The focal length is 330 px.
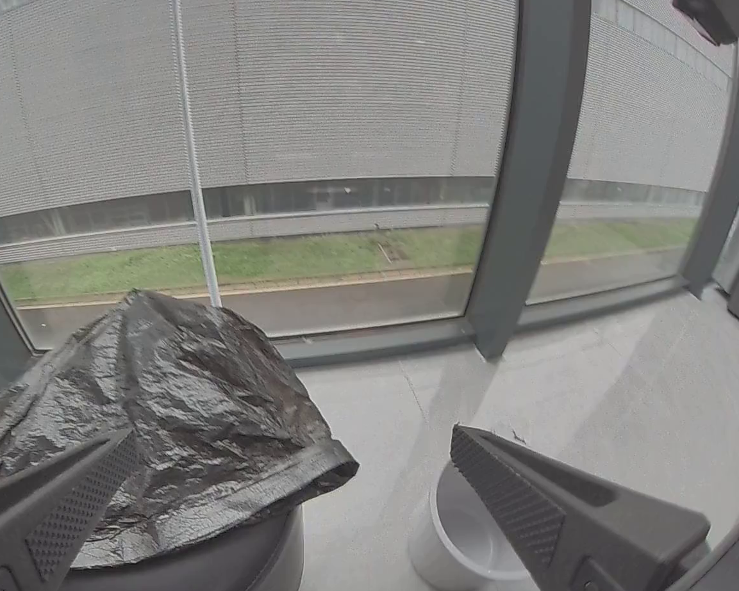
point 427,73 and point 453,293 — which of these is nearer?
point 427,73

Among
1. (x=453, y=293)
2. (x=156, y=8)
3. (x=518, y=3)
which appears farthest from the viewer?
(x=453, y=293)

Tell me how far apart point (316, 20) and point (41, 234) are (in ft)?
2.51

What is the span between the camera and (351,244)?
801 mm

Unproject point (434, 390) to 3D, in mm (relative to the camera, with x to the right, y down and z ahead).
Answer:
(173, 248, 875)

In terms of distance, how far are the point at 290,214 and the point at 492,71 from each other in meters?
0.58

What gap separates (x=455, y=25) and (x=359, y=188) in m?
0.43

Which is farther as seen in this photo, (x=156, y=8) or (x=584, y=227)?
(x=584, y=227)

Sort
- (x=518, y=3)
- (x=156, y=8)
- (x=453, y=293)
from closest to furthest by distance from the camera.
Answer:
1. (x=156, y=8)
2. (x=518, y=3)
3. (x=453, y=293)

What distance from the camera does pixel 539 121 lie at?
26.50 inches

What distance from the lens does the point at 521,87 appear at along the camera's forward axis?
0.69m

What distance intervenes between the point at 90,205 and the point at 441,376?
3.166ft

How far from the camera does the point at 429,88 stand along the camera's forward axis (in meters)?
0.65

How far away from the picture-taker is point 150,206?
0.58 metres

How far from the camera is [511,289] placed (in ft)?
2.77

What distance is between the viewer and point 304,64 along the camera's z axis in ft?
1.78

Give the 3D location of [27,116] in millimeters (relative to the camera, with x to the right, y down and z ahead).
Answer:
(-658, -358, 376)

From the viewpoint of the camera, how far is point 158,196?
1.896 ft

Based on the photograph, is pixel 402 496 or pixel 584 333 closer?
pixel 402 496

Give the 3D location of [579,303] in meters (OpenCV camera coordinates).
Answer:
(0.788, 0.038, 1.184)

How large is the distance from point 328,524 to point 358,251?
1.981 feet

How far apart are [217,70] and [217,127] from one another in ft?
0.36

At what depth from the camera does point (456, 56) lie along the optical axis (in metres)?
0.63
